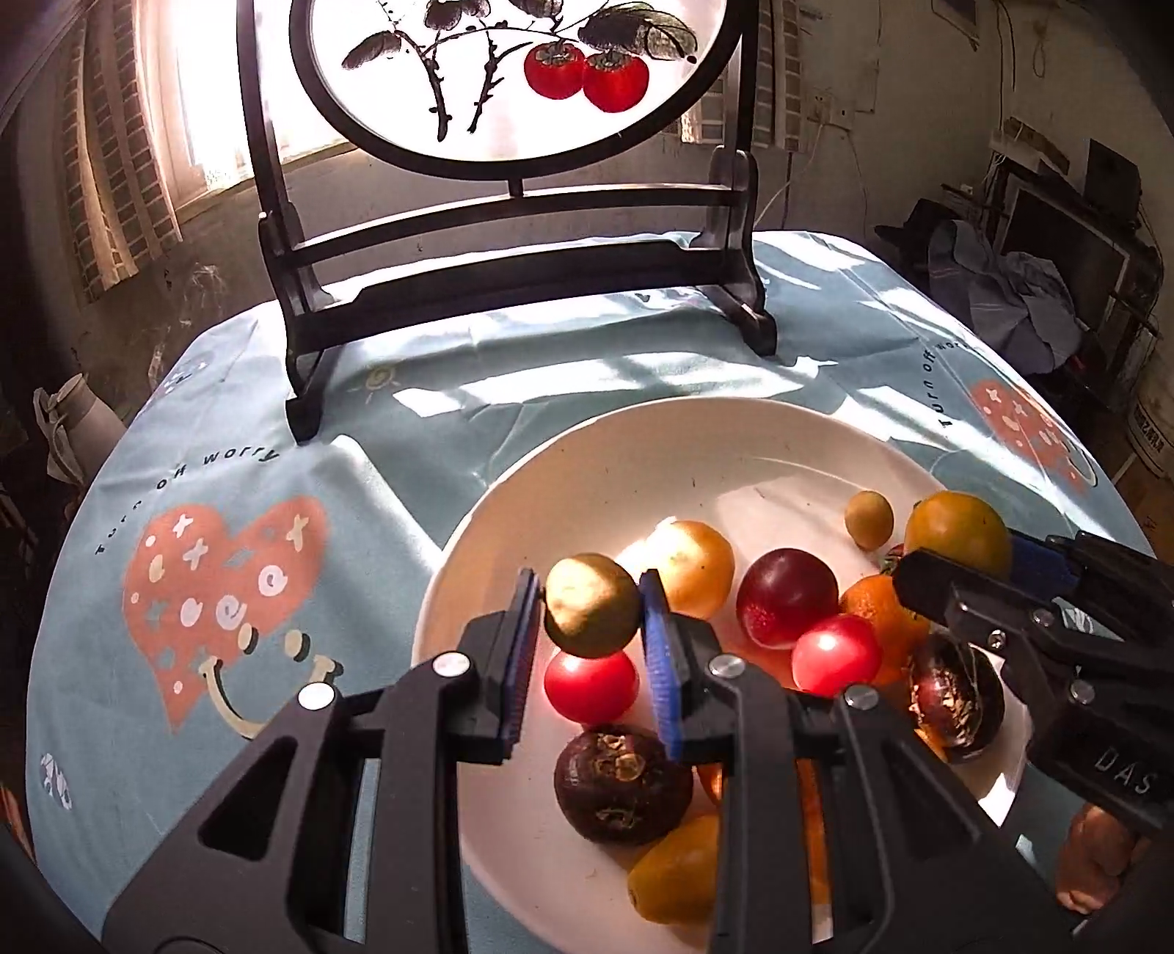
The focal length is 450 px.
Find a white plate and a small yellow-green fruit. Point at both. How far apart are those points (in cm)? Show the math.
White plate: at (624, 470), depth ≈ 21.0 cm
Small yellow-green fruit: at (593, 605), depth ≈ 10.6 cm
Gap across the image ≈ 3.5 cm
Depth gap = 21.0 - 10.6 = 10.4 cm
Total distance = sqrt(gap across the image^2 + depth gap^2) = sqrt(3.5^2 + 10.4^2) = 11.0 cm
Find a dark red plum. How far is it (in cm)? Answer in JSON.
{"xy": [787, 605], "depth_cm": 13.9}
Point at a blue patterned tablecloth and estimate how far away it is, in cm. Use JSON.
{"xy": [220, 557], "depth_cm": 18.3}
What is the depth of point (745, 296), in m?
0.321
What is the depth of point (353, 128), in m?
0.211
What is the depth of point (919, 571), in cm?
9.7
